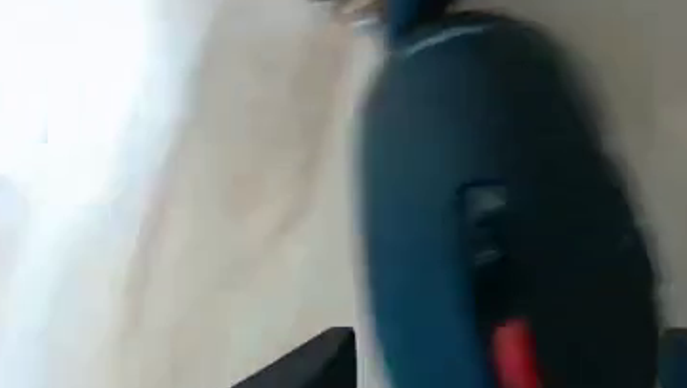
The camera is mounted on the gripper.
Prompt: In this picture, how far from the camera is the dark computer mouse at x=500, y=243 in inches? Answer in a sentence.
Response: I'd estimate 4.5 in.

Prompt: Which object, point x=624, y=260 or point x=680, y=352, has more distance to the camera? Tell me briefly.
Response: Farther: point x=624, y=260

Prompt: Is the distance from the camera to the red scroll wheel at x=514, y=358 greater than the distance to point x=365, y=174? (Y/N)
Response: N.

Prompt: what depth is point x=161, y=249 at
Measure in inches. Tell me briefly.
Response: 7.2 in.

